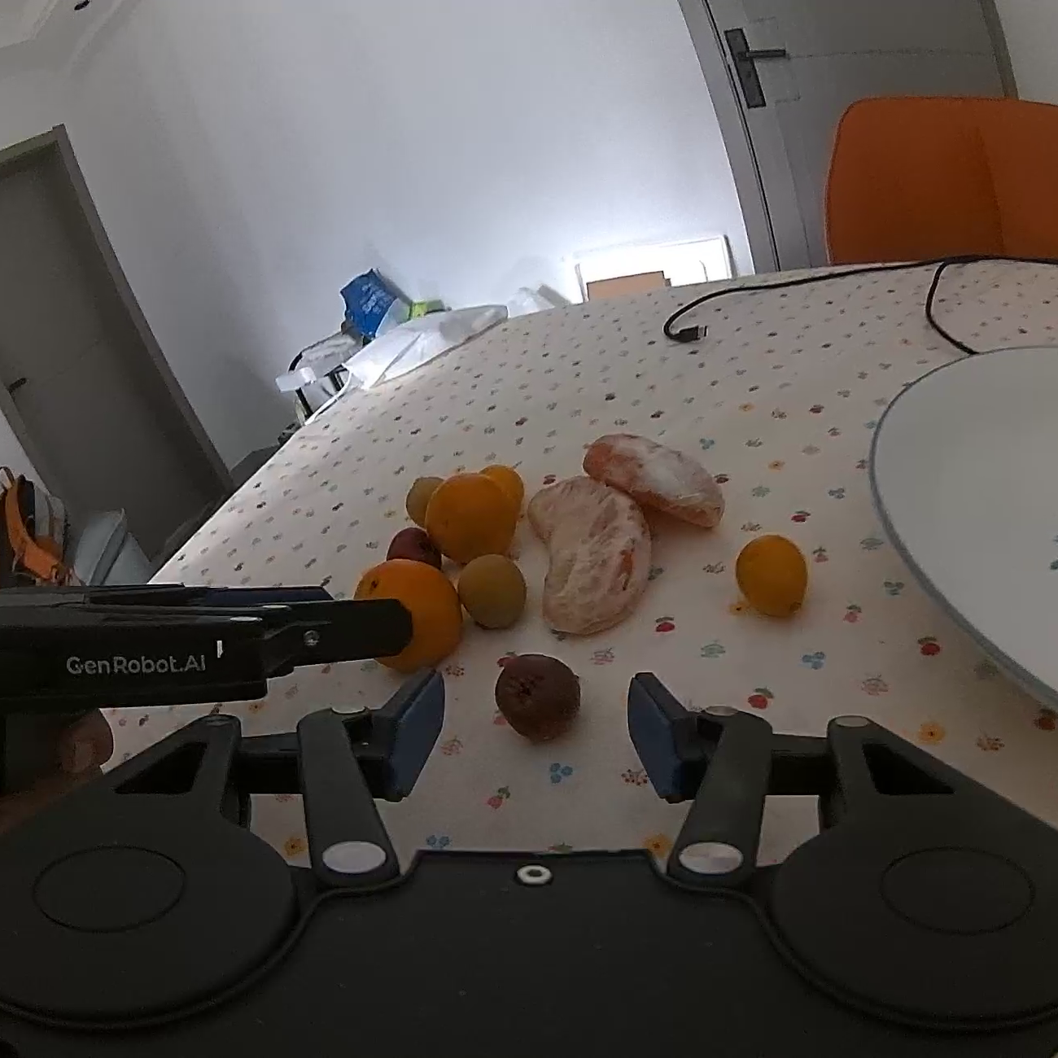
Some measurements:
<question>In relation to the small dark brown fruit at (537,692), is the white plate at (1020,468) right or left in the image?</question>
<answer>right</answer>
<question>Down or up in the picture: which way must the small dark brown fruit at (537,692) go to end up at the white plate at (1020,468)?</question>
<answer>up</answer>
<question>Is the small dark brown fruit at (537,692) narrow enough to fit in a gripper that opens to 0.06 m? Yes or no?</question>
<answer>yes</answer>
